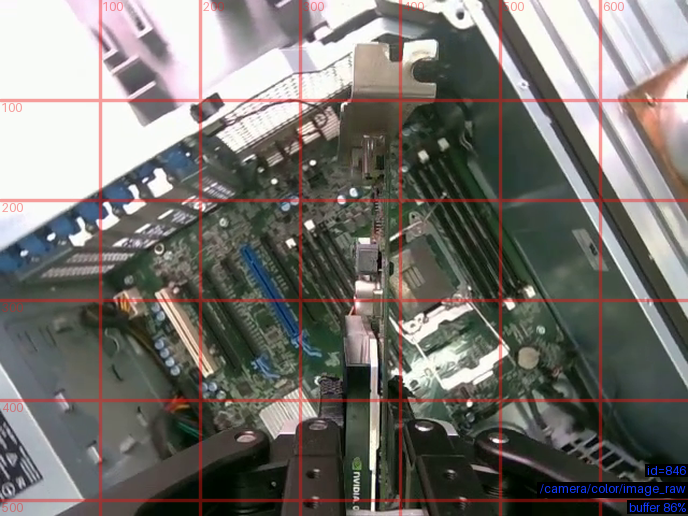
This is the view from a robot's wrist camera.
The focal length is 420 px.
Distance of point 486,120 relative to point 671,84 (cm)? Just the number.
23.1

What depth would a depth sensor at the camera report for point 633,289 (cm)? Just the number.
23.0

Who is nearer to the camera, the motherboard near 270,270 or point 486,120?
point 486,120

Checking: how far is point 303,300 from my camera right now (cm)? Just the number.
37.0

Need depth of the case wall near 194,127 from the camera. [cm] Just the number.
22.8

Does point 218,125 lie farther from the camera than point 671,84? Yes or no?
no

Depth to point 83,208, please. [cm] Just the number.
25.5

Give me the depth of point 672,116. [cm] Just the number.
38.1

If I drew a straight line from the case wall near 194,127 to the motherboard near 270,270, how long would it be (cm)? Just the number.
17.0

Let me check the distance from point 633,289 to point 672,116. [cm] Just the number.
25.4

